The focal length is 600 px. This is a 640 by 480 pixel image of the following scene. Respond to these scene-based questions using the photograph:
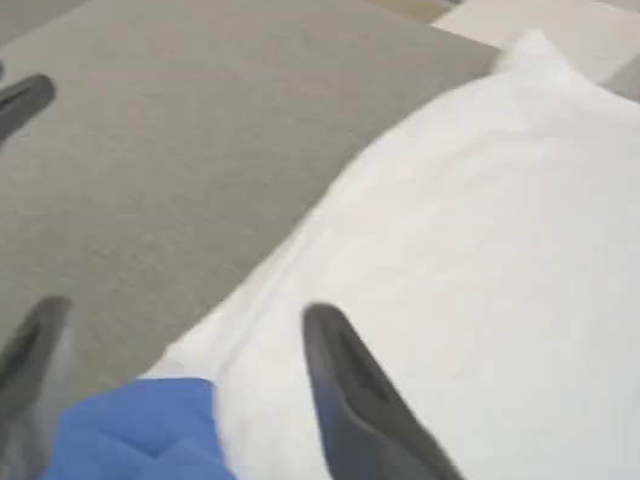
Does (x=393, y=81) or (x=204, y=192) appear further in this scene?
(x=393, y=81)

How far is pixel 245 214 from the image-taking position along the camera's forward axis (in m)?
0.300

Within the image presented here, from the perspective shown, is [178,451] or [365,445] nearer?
[365,445]

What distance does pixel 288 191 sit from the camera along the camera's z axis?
31.2 centimetres

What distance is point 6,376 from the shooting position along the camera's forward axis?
0.255 feet

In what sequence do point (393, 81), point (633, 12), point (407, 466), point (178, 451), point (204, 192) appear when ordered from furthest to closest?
point (633, 12)
point (393, 81)
point (204, 192)
point (178, 451)
point (407, 466)

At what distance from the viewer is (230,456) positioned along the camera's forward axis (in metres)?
0.215

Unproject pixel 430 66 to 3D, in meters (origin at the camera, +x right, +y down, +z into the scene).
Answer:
(0.065, -0.105, 0.394)

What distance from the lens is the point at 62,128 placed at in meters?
0.356

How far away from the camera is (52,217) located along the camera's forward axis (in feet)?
0.986

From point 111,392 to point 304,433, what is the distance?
78mm

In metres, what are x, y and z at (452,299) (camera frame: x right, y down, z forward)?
(0.052, 0.025, 0.265)

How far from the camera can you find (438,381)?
9.37 inches

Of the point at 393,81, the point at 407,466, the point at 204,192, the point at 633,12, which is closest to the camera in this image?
the point at 407,466

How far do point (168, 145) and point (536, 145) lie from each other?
192 mm

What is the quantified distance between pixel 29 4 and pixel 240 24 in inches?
46.20

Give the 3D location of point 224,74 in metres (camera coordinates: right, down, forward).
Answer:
(-0.061, -0.109, 0.392)

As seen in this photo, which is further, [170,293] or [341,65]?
[341,65]

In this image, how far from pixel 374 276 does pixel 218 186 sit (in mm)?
96

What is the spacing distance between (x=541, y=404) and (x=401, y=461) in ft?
0.556

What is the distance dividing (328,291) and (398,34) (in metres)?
0.230

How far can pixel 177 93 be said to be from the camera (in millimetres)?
377

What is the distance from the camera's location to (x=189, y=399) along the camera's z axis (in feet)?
0.748
